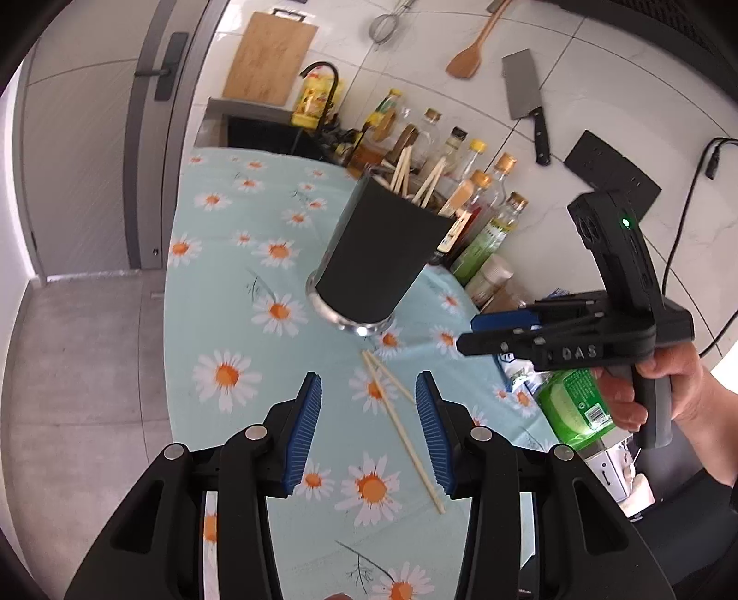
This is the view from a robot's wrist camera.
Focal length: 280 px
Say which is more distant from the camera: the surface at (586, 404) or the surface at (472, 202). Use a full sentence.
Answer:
Between the surface at (586, 404) and the surface at (472, 202), the one lying at greater depth is the surface at (472, 202).
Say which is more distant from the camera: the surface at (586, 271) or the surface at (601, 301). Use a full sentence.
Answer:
Between the surface at (586, 271) and the surface at (601, 301), the one lying at greater depth is the surface at (586, 271).
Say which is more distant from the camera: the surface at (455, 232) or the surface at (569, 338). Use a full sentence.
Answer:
Between the surface at (455, 232) and the surface at (569, 338), the one lying at greater depth is the surface at (455, 232).
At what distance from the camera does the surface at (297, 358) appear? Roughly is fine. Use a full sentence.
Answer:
From the viewpoint of this photo, the surface at (297, 358) is 27 cm away.
